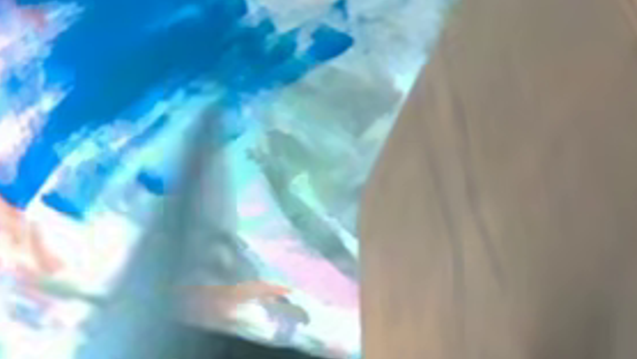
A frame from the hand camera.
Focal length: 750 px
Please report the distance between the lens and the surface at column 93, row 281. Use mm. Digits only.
1223
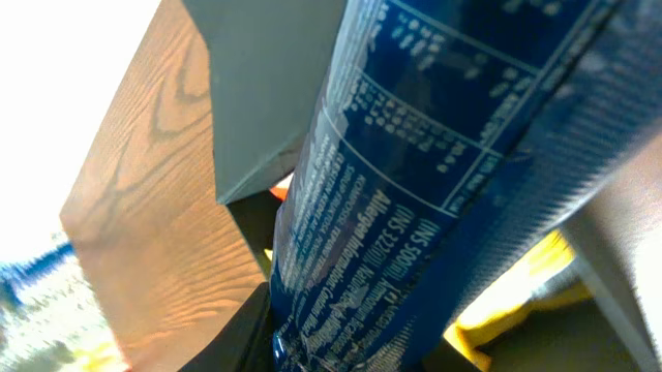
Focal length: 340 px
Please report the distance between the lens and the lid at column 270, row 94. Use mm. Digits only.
235
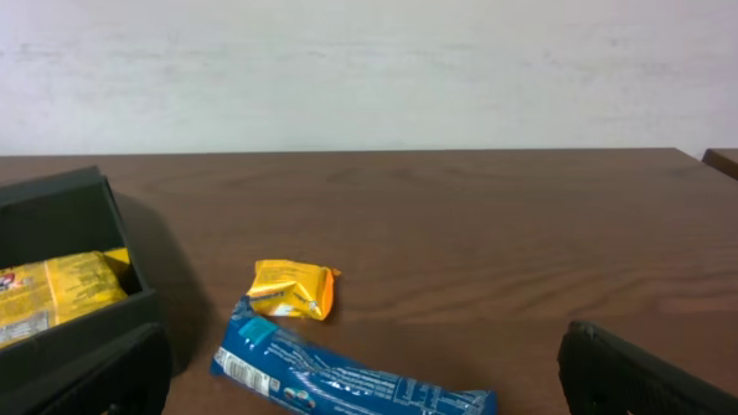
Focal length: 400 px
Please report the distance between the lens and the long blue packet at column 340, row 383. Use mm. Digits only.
228
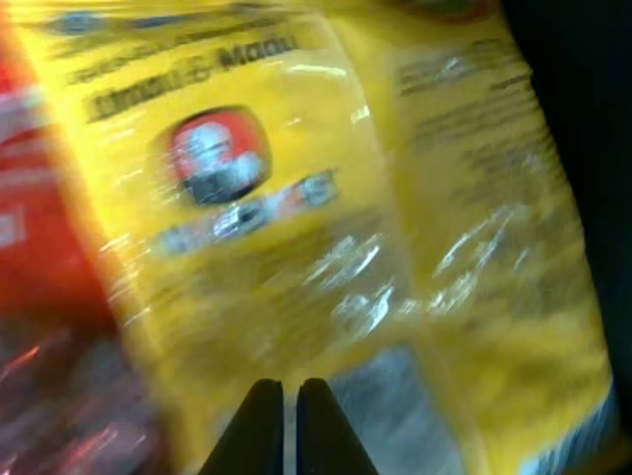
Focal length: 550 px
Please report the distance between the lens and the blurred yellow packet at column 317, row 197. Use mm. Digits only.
100
